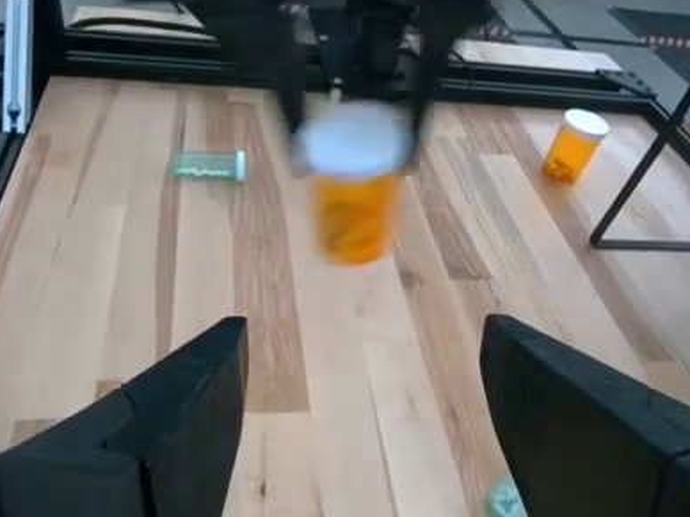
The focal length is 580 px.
Which is nearer to us in this shot, the surface at (246, 478) or the surface at (36, 276)?
(a) the surface at (246, 478)
(b) the surface at (36, 276)
Answer: (a)
Depth reading at the surface at (497, 407)?
(a) 4 in
(b) 8 in
Answer: (a)
Guess how far the surface at (89, 162) is from the lens.
(a) 9 in
(b) 13 in
(c) 20 in
Answer: (c)
Which is farther out, the surface at (157, 249) or the surface at (537, 137)?
(a) the surface at (157, 249)
(b) the surface at (537, 137)
Answer: (b)
How much distance lies between the surface at (157, 249) and the surface at (89, 162), point to point?
(a) 5 in
(b) 2 in
Answer: (a)
Estimate how far from the lens the surface at (251, 407) is.
(a) 14 in
(b) 49 in
(c) 27 in
Answer: (a)
